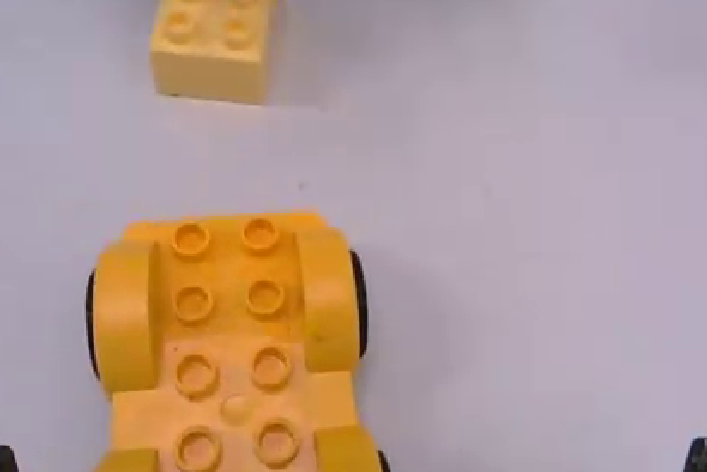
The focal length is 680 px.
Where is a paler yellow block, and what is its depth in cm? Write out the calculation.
Position in the image: (211, 36)
Edges: (154, 27), (270, 40)
Apparent span = √((270 - 154)² + (40 - 27)²) = 117 px
Physical span ≈ 3.3 cm
Distance = focal length · physical span / apparent span = 680 · 3.3 / 117 = 19.2 cm
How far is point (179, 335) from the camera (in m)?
0.15
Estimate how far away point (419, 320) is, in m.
0.18
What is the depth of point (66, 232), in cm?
18.1
